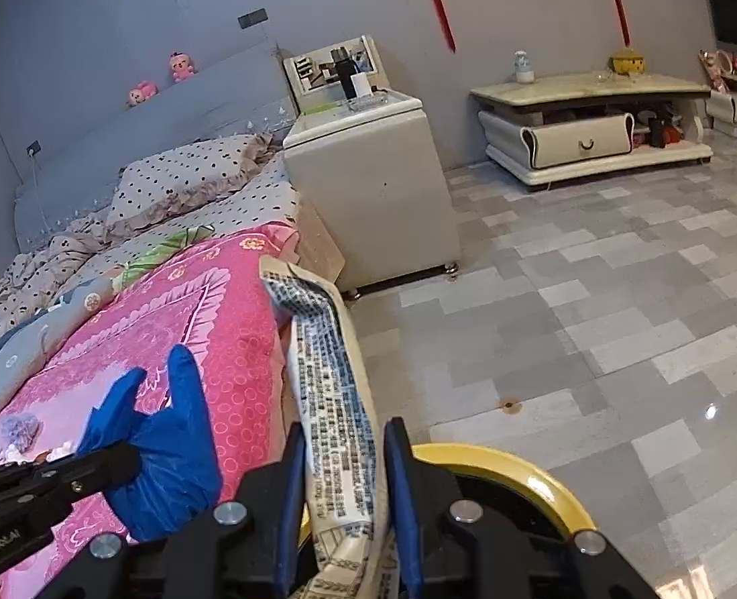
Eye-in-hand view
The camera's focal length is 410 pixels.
Between the long snack wrapper at (x=338, y=407) and the surface at (x=434, y=406), the nearer to the camera turns out to be the long snack wrapper at (x=338, y=407).
The camera depth at the glove at (x=170, y=447) is 7.1 inches.
The range from the camera to the surface at (x=74, y=233) is 63.3 inches.
The surface at (x=152, y=481) has a depth from the camera of 6.5 inches.
The depth of the surface at (x=613, y=46) is 76.7 inches.
Seen from the camera, the surface at (x=683, y=360) lies at a depth of 32.2 inches.
